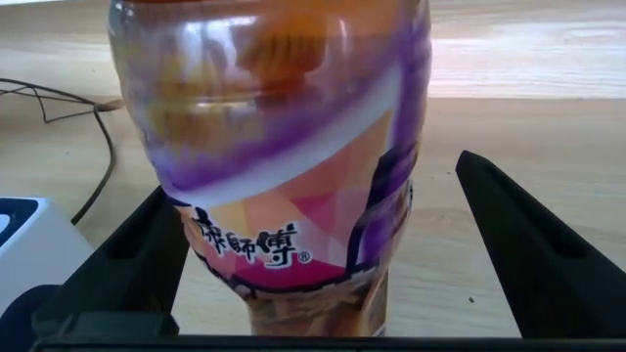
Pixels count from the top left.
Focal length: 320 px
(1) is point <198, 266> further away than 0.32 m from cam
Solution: No
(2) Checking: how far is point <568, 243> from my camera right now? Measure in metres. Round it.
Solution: Looks like 0.08 m.
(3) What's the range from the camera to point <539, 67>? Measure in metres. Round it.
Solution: About 0.34 m from the camera.
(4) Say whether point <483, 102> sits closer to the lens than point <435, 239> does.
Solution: No
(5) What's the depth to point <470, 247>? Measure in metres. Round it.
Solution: Roughly 0.21 m from the viewpoint.
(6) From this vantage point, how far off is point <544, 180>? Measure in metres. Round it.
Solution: It's roughly 0.25 m from the lens.
